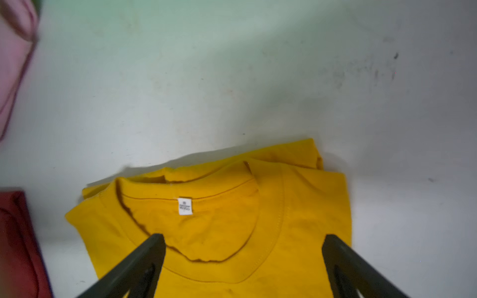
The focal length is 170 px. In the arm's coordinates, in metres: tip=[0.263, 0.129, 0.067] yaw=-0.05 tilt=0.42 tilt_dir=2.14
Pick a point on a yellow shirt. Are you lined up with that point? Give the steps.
Yellow shirt: at (244, 248)
Where the gripper would land: (255, 204)
Error right in the image: about -0.009 m
Error up in the image: about -0.040 m
Image right, in the arm's axes = (cos(yaw), sin(yaw)) = (cos(-0.05), sin(-0.05)) = (0.999, -0.050)
Image up, in the arm's axes = (-sin(yaw), cos(yaw)) = (0.050, 0.999)
Move = error right * image right + error up * image up = -0.009 * (0.999, -0.050) + (-0.040) * (0.050, 0.999) = (-0.011, -0.040) m
Goal = tip + move = (0.263, 0.129) + (-0.011, -0.040) = (0.252, 0.089) m
Length of the move = sqrt((-0.011)^2 + (-0.040)^2) = 0.041 m
Lined up (within 0.02 m)? 0.041 >= 0.02, so no
